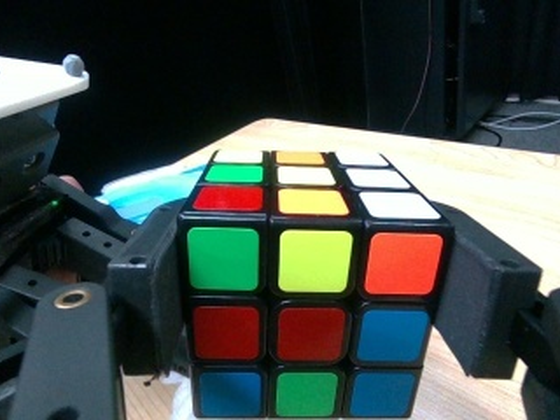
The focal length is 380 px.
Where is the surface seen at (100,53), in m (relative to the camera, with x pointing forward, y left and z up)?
(0.907, 0.438, 0.383)

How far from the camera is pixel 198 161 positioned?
1.785ft

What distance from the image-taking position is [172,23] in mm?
1021

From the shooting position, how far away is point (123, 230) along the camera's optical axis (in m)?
0.156

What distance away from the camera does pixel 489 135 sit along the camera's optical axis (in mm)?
1704

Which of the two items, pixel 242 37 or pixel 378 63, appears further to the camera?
pixel 378 63

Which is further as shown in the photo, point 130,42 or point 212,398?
point 130,42

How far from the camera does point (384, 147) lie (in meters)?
0.475

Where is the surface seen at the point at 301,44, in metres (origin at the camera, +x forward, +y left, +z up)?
(1.362, -0.077, 0.592)

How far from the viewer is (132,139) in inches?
40.17

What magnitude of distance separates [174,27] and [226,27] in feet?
0.621

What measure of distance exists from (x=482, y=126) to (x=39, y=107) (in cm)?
198.9

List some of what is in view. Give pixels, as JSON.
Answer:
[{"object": "puzzle cube", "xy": [314, 287]}]

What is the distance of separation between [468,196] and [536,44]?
1769 mm

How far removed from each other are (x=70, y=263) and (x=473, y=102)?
5.620 feet

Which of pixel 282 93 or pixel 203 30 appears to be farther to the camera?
pixel 282 93

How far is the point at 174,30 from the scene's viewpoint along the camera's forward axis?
103.3 cm

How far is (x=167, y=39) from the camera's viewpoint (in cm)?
102.3
